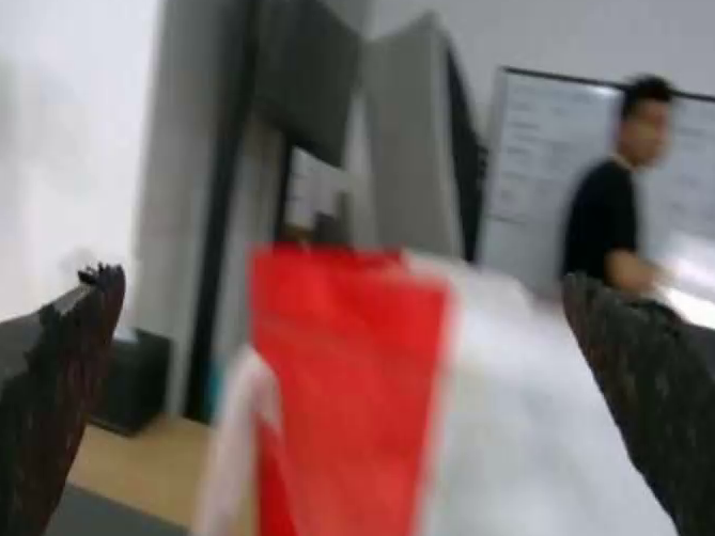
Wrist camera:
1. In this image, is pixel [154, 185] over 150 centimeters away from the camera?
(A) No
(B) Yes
(A) No
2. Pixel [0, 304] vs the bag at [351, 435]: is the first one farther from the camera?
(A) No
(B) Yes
(B) Yes
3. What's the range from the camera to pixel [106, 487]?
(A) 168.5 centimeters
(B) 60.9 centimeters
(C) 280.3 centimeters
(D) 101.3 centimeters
(B) 60.9 centimeters
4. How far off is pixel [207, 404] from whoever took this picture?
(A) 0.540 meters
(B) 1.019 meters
(B) 1.019 meters
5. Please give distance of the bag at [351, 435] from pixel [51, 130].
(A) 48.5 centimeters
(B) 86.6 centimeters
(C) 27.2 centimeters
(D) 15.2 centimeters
(B) 86.6 centimeters
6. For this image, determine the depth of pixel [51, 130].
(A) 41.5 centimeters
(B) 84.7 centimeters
(B) 84.7 centimeters
